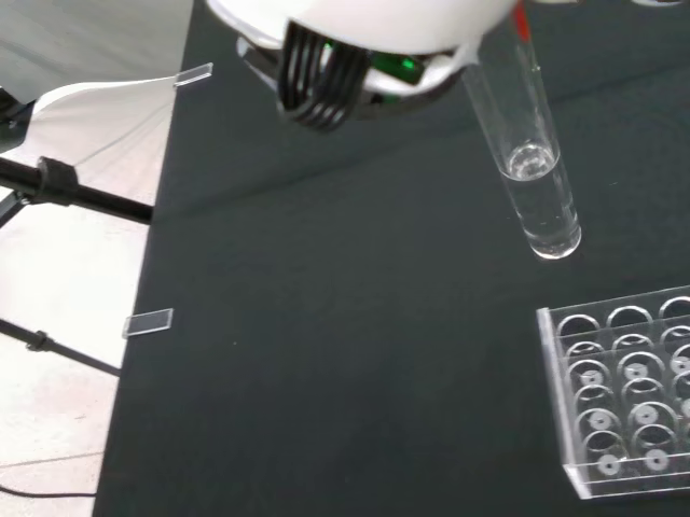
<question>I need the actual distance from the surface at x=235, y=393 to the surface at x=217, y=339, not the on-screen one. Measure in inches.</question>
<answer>2.0</answer>
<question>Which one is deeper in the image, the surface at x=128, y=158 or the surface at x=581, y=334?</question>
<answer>surface at x=128, y=158</answer>
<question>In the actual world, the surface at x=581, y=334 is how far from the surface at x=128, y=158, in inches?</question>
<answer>54.7</answer>
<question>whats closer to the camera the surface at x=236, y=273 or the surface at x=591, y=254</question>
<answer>surface at x=591, y=254</answer>
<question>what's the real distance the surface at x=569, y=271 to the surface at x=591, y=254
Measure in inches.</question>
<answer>0.7</answer>
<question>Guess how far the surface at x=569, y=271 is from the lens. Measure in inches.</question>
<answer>16.7</answer>
